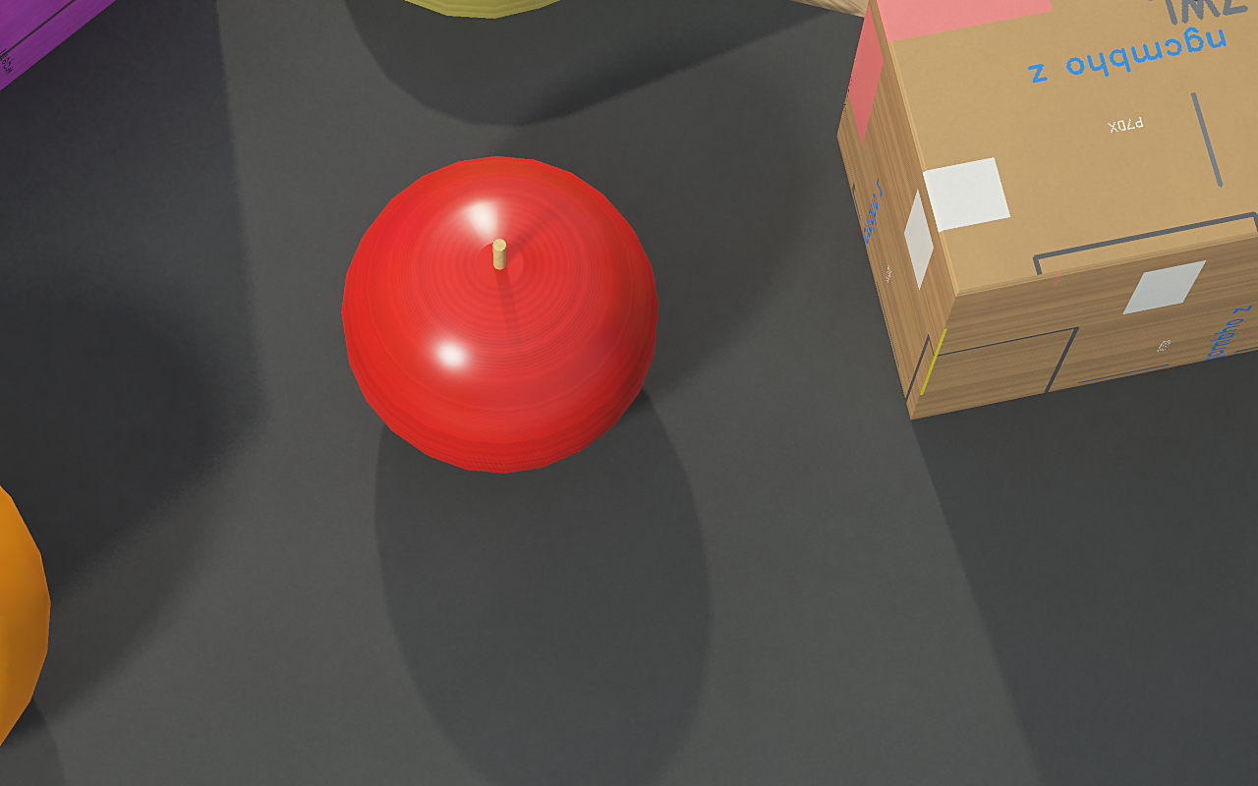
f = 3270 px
Estimate depth: the spot at pixel (951, 370).

about 0.67 metres

Estimate depth: the spot at pixel (997, 32).

about 0.64 metres

Estimate depth: the spot at pixel (543, 404).

about 0.64 metres

Estimate depth: the spot at pixel (738, 419).

about 0.69 metres

Estimate depth: the spot at pixel (894, 93).

about 0.64 metres

